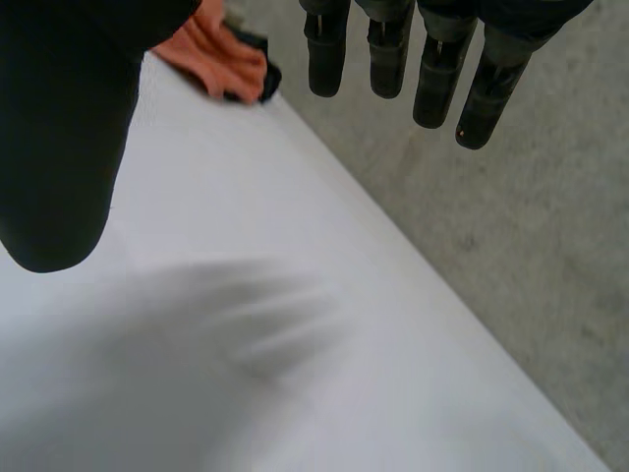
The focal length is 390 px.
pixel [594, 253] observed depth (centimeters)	55
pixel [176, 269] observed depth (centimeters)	23
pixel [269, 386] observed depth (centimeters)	21
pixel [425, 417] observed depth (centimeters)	30
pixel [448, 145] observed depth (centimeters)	65
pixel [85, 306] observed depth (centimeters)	17
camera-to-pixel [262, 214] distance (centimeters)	35
